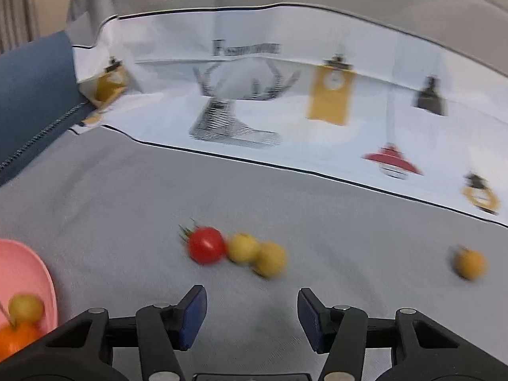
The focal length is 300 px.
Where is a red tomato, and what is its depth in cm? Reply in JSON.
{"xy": [205, 243], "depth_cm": 23.9}
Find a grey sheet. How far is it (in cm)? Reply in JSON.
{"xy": [101, 204], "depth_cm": 28.5}
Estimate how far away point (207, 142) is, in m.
0.377
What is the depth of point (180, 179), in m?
0.320
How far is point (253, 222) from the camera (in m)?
0.281
